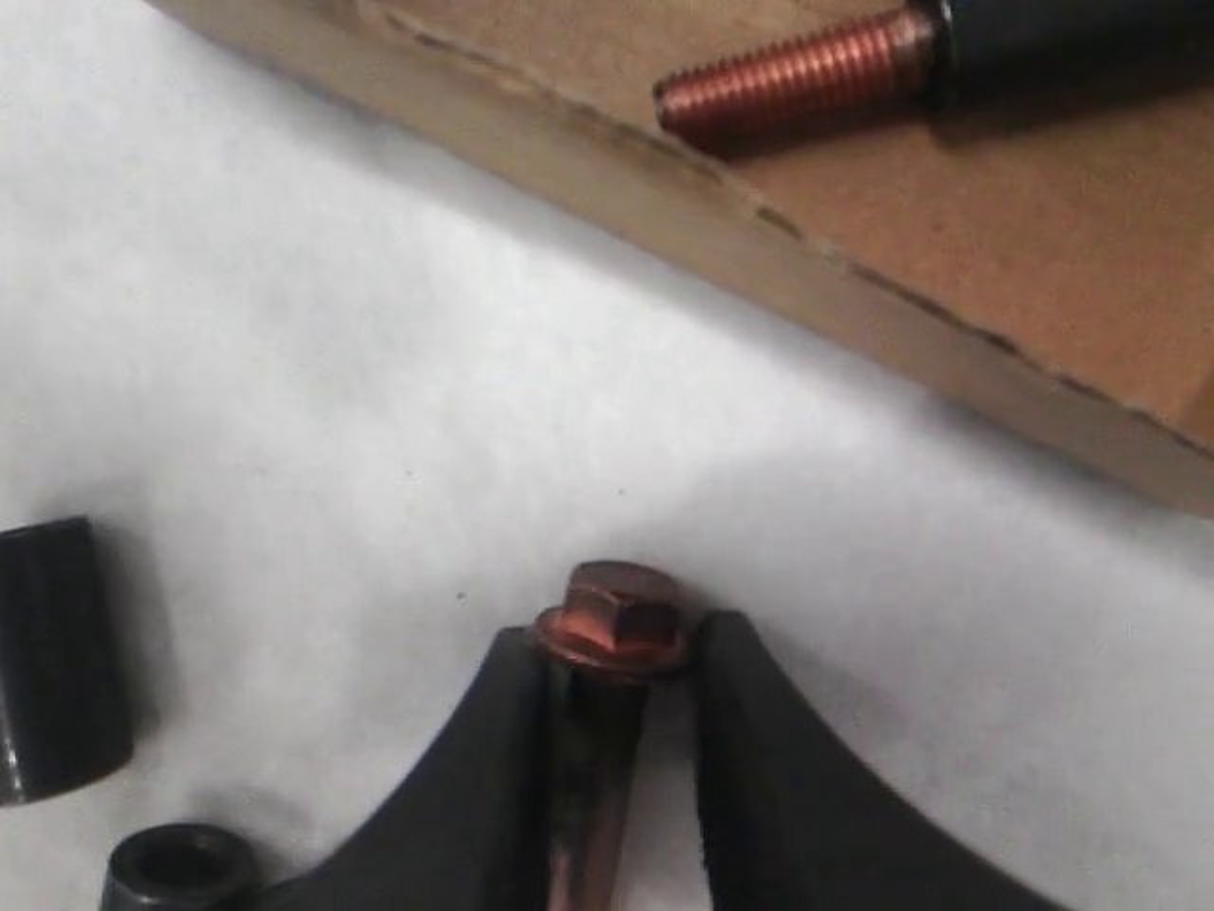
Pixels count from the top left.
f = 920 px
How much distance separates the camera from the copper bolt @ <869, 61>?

Estimated at 102 mm.

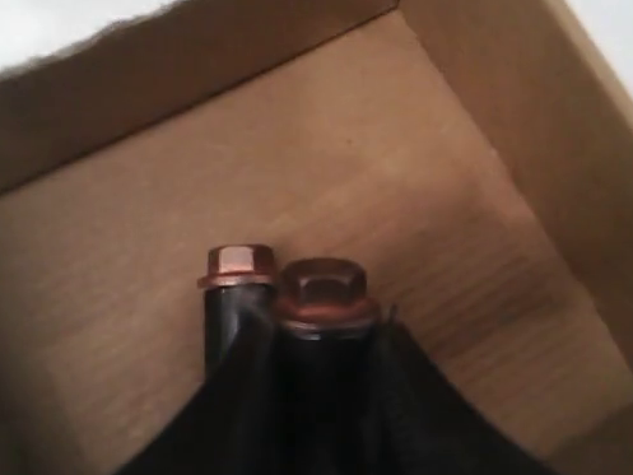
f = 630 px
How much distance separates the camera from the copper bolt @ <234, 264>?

Estimated at 143 mm.

